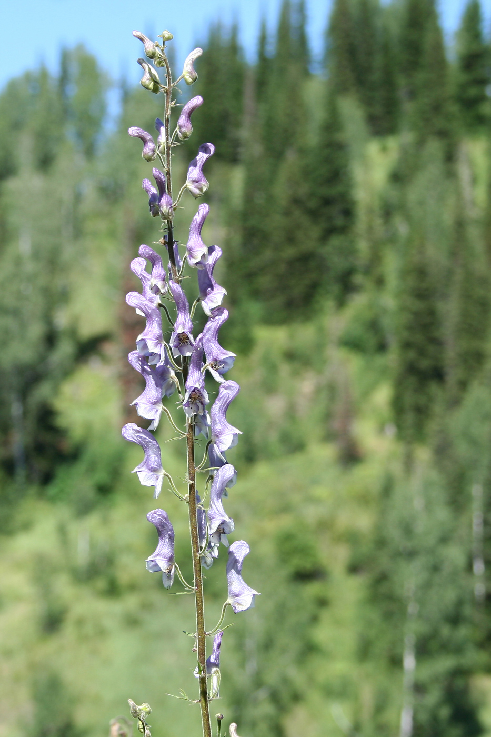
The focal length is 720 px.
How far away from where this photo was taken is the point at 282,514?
40.3 meters

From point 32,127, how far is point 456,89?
44.4 m

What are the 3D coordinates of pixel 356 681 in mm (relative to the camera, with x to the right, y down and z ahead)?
(4914, 13911, 31953)

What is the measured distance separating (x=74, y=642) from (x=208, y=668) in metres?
32.3

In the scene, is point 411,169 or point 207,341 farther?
point 411,169

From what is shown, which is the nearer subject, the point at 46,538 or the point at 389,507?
the point at 389,507

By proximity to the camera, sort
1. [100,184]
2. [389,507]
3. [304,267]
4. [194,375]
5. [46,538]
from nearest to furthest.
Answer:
[194,375] < [389,507] < [46,538] < [304,267] < [100,184]

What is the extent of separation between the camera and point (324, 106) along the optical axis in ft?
221

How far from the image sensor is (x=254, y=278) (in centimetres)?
6134

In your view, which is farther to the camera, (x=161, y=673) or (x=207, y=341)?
(x=161, y=673)

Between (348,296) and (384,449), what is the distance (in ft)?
53.2

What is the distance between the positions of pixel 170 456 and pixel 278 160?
42.7 meters

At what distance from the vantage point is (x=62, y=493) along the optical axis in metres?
43.7

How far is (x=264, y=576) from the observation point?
101 ft

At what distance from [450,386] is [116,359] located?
2315cm

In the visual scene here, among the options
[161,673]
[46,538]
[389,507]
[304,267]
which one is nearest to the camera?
[161,673]

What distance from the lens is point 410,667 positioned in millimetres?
30438

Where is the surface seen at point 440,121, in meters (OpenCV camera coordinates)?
(18.73, -23.77, 69.12)

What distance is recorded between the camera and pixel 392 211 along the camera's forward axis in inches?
2571

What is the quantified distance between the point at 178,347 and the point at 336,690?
104ft

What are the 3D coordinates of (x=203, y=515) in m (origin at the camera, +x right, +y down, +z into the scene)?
(-0.22, 0.76, 3.70)

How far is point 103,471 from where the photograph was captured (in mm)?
43625

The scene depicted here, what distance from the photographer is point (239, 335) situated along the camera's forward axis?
2109 inches
